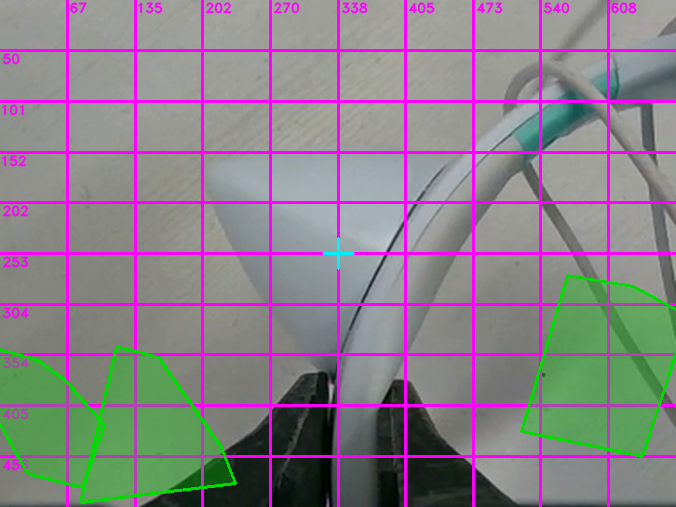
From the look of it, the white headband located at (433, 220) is 5.0in from the camera.
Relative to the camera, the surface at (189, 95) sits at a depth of 12.6in.
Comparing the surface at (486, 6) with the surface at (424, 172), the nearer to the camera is the surface at (424, 172).
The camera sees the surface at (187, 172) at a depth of 12.5in.
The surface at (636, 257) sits 13.4in from the camera.
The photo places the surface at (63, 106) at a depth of 12.3in.
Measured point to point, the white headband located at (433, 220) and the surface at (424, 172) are 0.5in apart.
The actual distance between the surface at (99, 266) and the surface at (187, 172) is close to 2.2in.
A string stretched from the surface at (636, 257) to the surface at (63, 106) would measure 10.8in.
